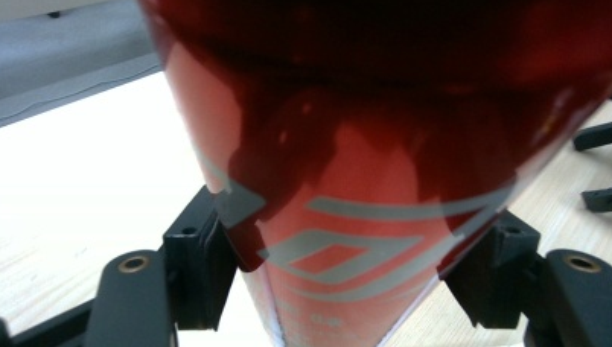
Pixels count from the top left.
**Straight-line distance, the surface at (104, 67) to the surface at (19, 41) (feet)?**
Looks like 1.7 ft.

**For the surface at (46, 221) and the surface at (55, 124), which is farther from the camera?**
the surface at (55, 124)

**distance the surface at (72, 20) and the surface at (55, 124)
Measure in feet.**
~6.5 ft

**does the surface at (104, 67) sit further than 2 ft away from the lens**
Yes

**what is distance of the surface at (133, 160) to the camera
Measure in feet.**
The surface at (133, 160) sits about 1.1 ft away.

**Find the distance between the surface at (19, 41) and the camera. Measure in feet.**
It's roughly 5.5 ft from the lens.

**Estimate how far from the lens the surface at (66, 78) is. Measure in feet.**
About 4.9 ft.

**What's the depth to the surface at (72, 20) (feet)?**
It's about 6.1 ft away.

